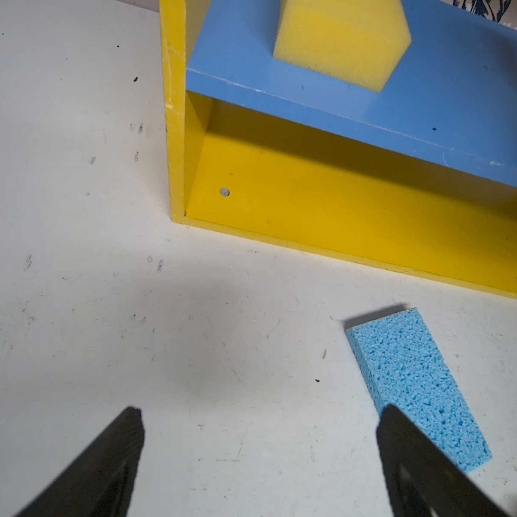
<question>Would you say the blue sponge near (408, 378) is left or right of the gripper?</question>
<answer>right</answer>
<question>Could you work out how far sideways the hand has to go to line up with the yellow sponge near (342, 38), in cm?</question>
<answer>right 4.6 cm</answer>
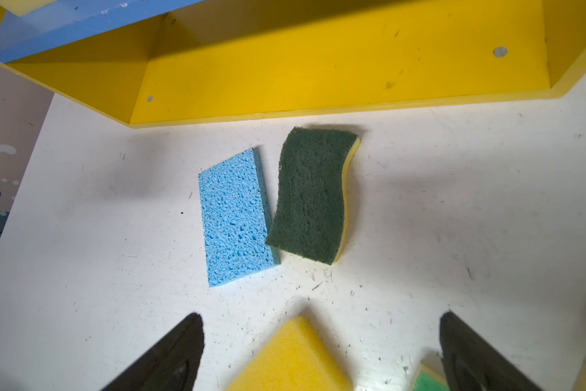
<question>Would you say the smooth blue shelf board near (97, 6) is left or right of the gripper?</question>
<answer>left</answer>
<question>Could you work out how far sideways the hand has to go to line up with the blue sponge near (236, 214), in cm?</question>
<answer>left 8.9 cm</answer>
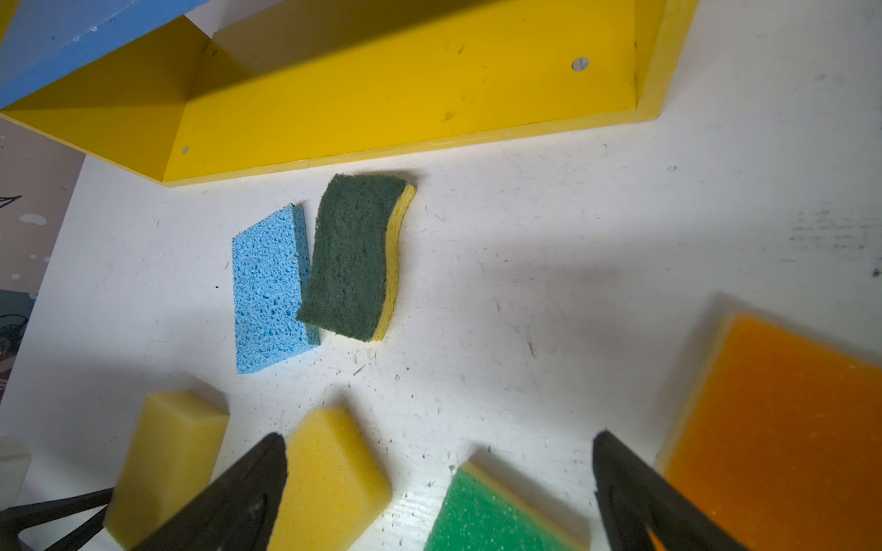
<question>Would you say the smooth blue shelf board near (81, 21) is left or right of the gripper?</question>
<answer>left</answer>
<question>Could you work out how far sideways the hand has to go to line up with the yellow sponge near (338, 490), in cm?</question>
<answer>left 6.0 cm</answer>
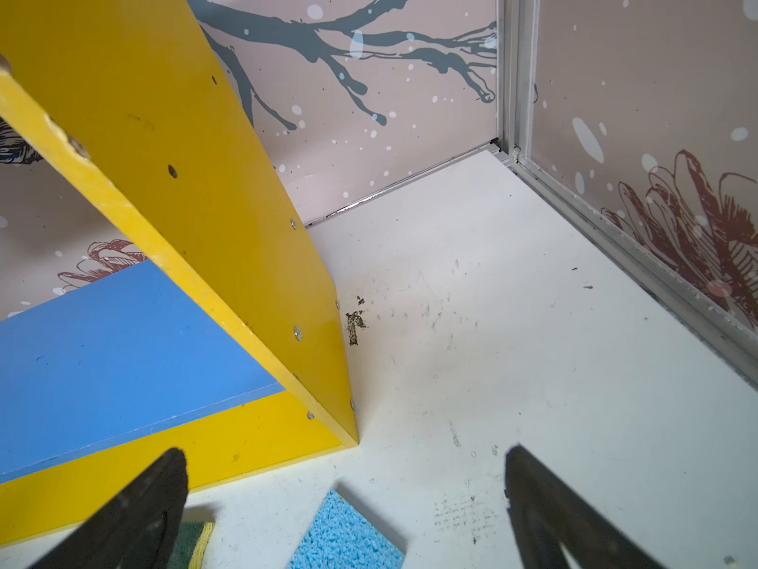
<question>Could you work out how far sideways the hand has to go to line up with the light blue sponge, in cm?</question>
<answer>left 0.3 cm</answer>
